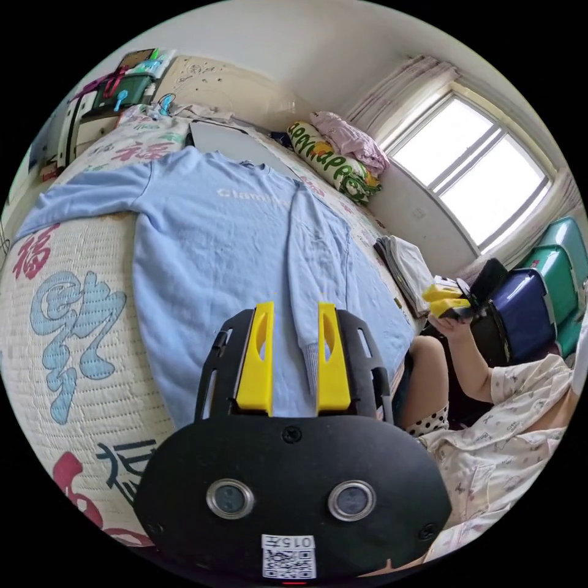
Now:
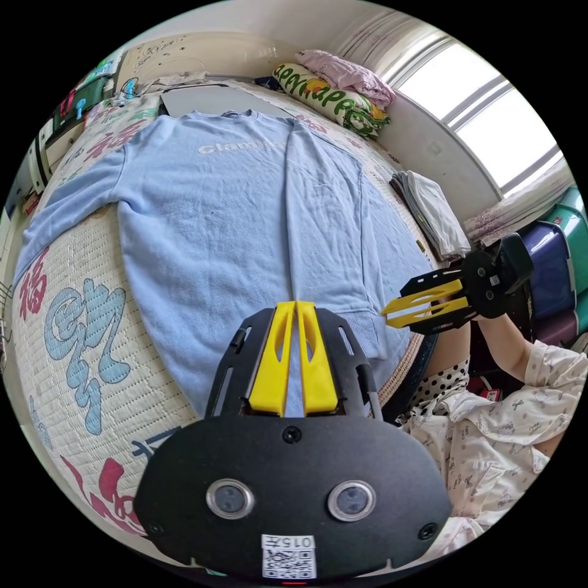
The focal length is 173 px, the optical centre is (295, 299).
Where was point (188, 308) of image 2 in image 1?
[187, 327]
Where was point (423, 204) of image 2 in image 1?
[403, 266]
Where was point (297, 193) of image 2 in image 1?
[297, 245]
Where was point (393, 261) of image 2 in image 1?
[372, 314]
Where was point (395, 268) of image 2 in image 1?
[374, 320]
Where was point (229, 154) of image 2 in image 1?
[242, 202]
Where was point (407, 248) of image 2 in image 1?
[385, 304]
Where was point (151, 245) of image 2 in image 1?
[164, 262]
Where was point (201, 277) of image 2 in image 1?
[205, 303]
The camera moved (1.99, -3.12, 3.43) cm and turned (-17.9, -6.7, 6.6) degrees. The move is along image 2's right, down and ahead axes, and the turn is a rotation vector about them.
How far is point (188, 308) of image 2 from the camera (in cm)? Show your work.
In image 1: (187, 327)
Lens distortion: too large to triangulate
Depth: about 23.2 cm
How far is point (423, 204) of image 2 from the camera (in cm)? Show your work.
In image 1: (403, 266)
Lens distortion: too large to triangulate
Depth: about 79.6 cm
